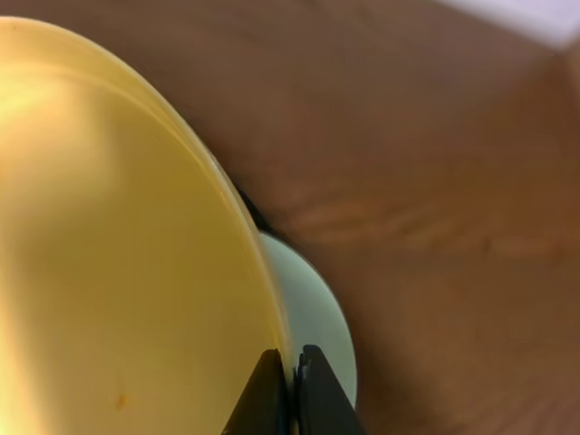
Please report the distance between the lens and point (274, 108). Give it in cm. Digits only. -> 40.5
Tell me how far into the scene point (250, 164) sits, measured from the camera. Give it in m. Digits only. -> 0.373
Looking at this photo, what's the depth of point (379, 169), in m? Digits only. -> 0.427
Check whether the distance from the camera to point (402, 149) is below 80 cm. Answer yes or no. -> yes
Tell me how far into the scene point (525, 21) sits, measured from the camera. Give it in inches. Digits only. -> 22.5
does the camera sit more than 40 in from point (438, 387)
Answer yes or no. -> no
